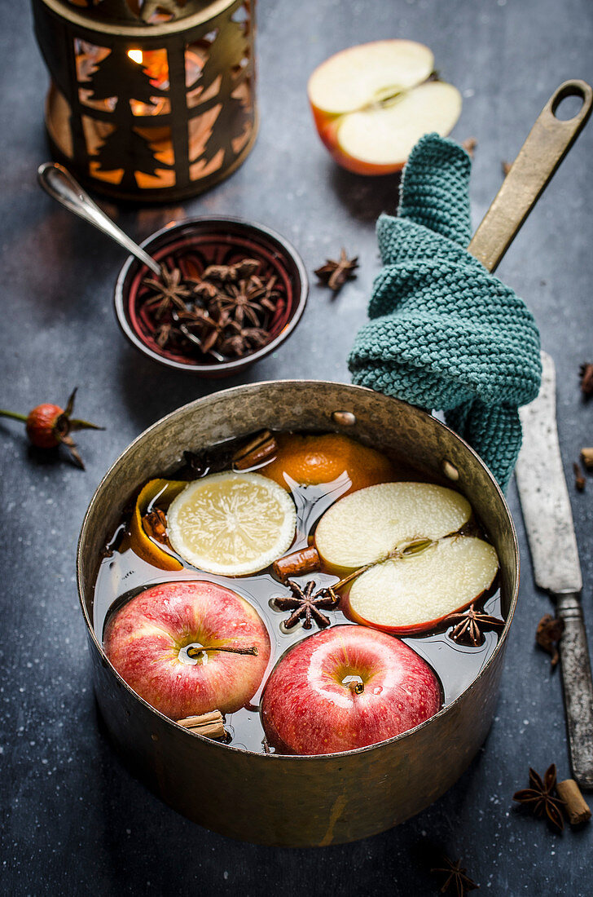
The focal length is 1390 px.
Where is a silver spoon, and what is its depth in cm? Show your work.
Location: (101, 222)
Edge pixels: (44, 162), (226, 360)
Span in pixels = sqrt((226 - 44)**2 + (360 - 162)**2) = 269 px
Physical span ~ 12.7 cm
Depth = focal length * physical span / span in pixels = 1390 * 12.7 / 269 = 65.6 cm
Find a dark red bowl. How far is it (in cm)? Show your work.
Location: (191, 262)
Edge pixels: (116, 306), (301, 261)
Span in pixels = sqrt((301 - 116)**2 + (306 - 261)**2) = 190 px
Physical span ~ 9.1 cm
Depth = focal length * physical span / span in pixels = 1390 * 9.1 / 190 = 66.6 cm
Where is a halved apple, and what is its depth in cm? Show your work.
Location: (405, 554)
Edge pixels: (317, 529), (493, 581)
Span in pixels = sqrt((493 - 317)**2 + (581 - 529)**2) = 184 px
Physical span ~ 7.4 cm
Depth = focal length * physical span / span in pixels = 1390 * 7.4 / 184 = 55.9 cm
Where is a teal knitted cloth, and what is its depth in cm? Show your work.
Location: (448, 314)
Edge pixels: (413, 150), (502, 486)
Span in pixels = sqrt((502 - 413)**2 + (486 - 150)**2) = 348 px
Physical span ~ 14.4 cm
Depth = focal length * physical span / span in pixels = 1390 * 14.4 / 348 = 57.5 cm
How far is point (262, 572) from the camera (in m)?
0.56
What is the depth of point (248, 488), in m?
0.58
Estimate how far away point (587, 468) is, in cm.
63.9
